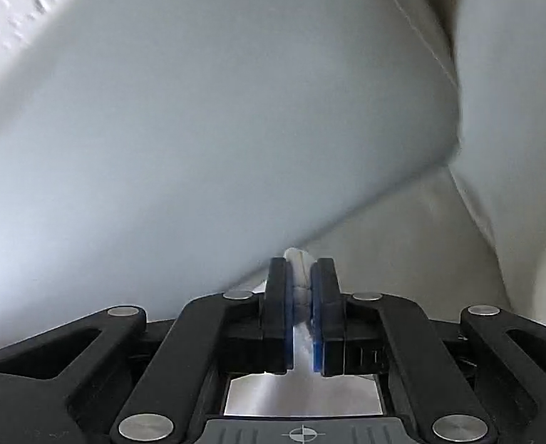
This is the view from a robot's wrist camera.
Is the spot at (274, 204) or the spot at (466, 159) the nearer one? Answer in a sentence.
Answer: The closer one is the spot at (466, 159).
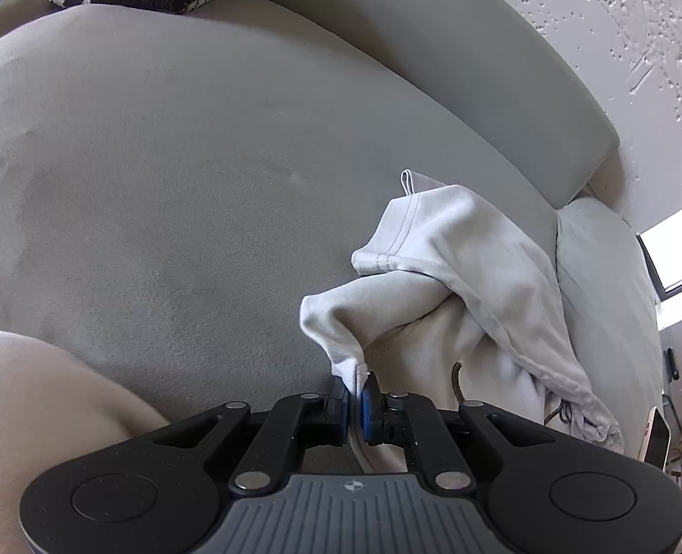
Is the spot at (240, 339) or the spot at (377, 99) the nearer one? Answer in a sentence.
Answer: The closer one is the spot at (240, 339).
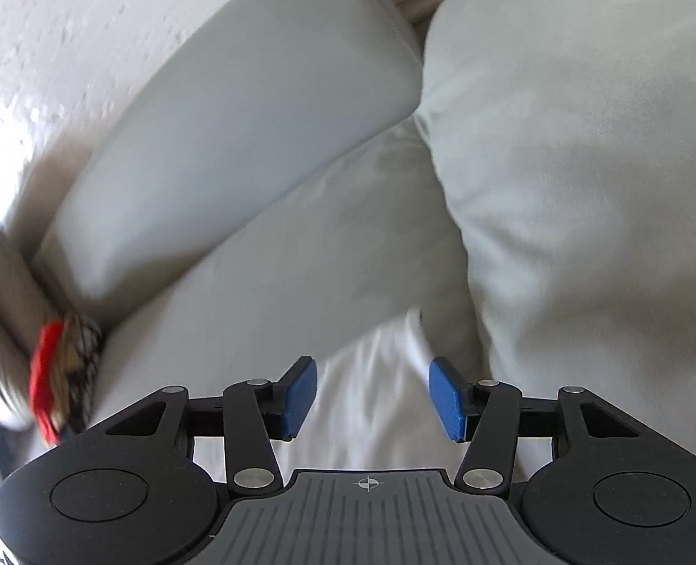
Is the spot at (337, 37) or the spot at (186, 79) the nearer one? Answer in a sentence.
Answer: The closer one is the spot at (337, 37).
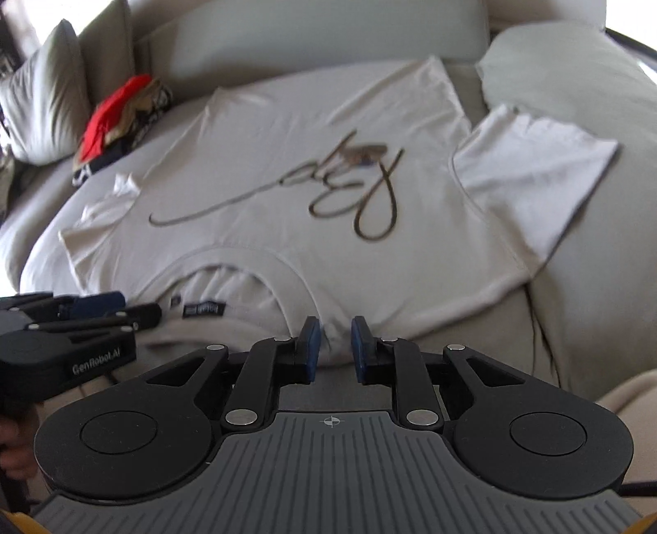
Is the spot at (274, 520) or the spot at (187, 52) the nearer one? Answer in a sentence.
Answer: The closer one is the spot at (274, 520).
